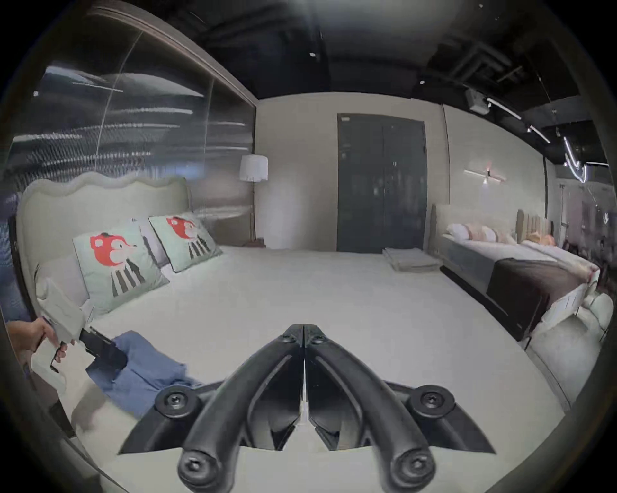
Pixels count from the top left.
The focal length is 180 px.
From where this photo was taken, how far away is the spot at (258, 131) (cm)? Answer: around 262.4 centimetres
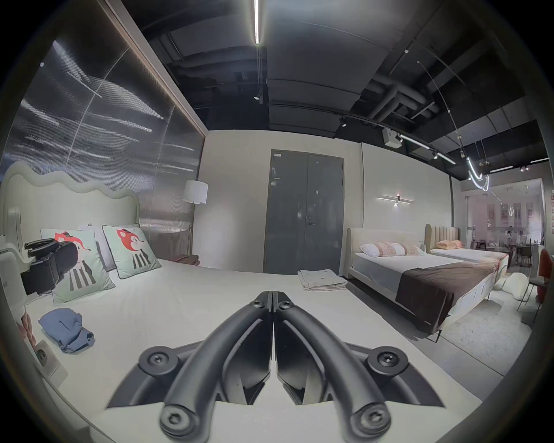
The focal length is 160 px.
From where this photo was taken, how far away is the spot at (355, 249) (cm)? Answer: around 267.3 centimetres
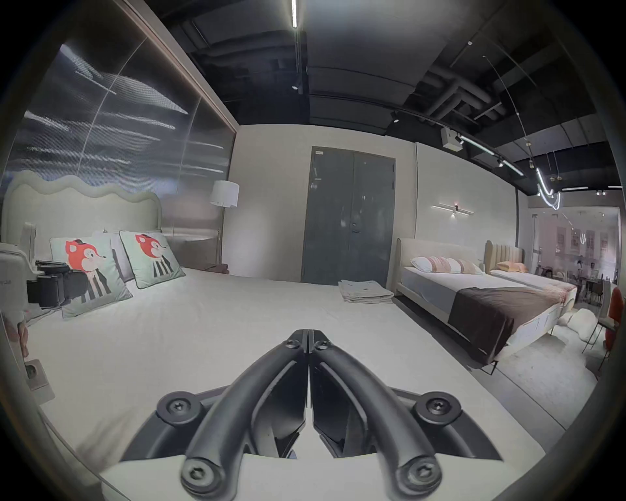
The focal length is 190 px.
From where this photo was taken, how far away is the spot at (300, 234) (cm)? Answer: around 287.9 centimetres
